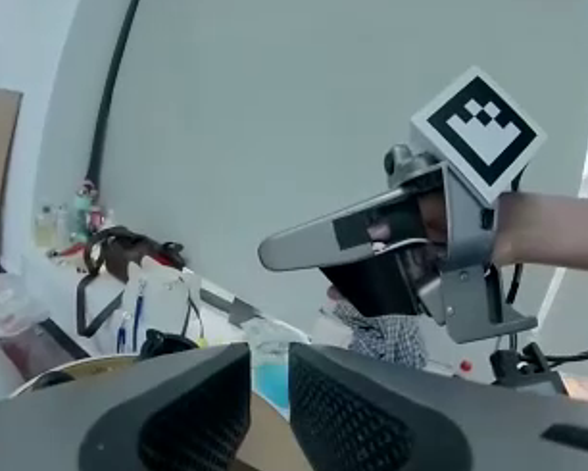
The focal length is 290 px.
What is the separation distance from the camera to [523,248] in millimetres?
181

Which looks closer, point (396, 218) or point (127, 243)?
point (396, 218)

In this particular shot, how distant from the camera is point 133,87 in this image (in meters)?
0.983

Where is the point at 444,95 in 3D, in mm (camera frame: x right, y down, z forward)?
(92, -81, 152)

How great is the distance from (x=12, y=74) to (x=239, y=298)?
1.559m

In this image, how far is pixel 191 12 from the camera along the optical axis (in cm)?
84.5

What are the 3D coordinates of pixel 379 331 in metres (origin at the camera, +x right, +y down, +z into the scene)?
(0.203, 0.230, 0.676)

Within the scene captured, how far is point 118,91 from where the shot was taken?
3.333 feet

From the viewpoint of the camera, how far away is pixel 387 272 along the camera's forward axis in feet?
0.702

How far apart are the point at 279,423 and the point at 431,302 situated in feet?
1.942

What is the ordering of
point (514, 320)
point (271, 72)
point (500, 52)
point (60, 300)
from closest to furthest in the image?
point (514, 320) < point (500, 52) < point (271, 72) < point (60, 300)

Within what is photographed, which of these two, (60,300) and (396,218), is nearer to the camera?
(396,218)

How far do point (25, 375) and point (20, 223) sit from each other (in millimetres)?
655

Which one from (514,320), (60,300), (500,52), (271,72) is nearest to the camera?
(514,320)

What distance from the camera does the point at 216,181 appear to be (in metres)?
0.914

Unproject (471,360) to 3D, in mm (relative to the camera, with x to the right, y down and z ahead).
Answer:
(463, 333, 687)

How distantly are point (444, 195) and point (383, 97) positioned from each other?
0.666 metres

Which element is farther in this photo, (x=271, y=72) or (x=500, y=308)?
(x=271, y=72)

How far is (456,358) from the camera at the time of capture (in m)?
0.699

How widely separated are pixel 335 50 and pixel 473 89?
0.713 meters

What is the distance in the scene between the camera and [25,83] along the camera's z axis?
2.885 ft

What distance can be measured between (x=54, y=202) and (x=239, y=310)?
0.897 m

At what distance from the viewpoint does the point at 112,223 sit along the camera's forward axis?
1036 mm
